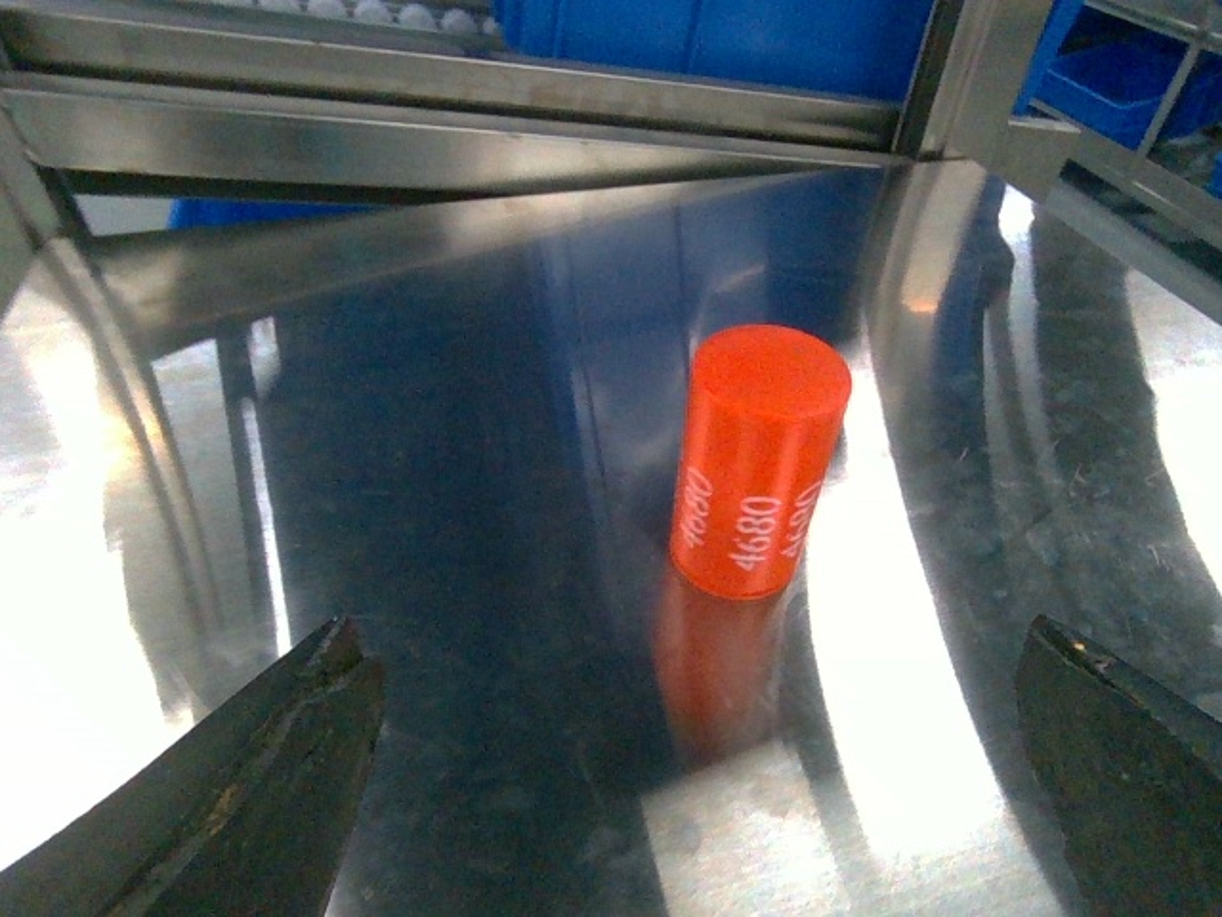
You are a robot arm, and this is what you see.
**Question:** Width across the big smooth orange rounded capacitor near (x=770, y=386), please.
**Answer:** 1.7 inches.

**Question:** How long do you think the big smooth orange rounded capacitor near (x=770, y=386) is?
**Answer:** 3.8 inches.

